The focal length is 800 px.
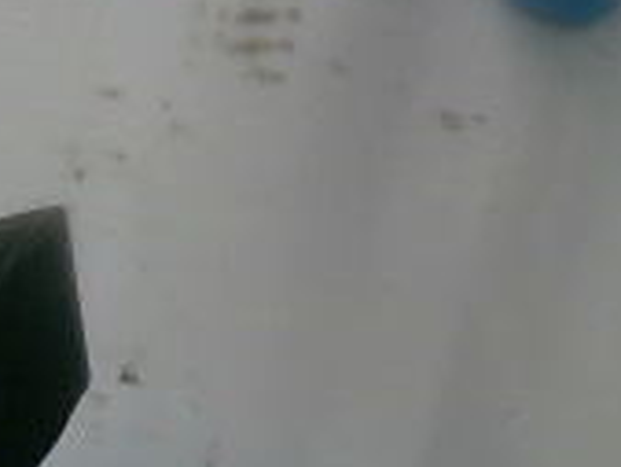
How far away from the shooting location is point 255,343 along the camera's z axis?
0.914ft

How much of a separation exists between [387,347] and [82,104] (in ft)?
0.469

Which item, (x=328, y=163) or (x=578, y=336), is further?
(x=328, y=163)

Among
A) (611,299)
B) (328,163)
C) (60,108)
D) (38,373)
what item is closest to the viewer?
(38,373)

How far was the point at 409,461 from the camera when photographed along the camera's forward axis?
10.37 inches

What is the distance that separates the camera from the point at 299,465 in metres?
0.272

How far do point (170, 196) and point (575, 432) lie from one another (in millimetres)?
159

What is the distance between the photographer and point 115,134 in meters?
0.296

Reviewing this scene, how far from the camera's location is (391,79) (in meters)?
0.273

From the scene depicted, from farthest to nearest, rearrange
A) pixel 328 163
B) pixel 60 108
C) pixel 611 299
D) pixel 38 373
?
pixel 60 108 → pixel 328 163 → pixel 611 299 → pixel 38 373

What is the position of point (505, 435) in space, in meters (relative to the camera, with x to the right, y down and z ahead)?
(0.064, 0.066, 0.257)

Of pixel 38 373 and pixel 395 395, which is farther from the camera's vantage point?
pixel 395 395

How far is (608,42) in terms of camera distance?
25.6 centimetres

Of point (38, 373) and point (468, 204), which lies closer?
point (38, 373)

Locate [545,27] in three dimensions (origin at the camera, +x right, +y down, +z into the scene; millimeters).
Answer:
(79, -69, 261)

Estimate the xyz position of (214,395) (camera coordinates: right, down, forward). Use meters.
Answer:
(-0.032, 0.056, 0.281)

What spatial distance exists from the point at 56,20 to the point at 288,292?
13.6cm

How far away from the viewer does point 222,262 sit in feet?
0.929

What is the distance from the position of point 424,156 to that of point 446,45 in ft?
0.127

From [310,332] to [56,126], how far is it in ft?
0.401

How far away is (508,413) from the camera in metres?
0.257

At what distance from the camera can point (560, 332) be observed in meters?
0.254
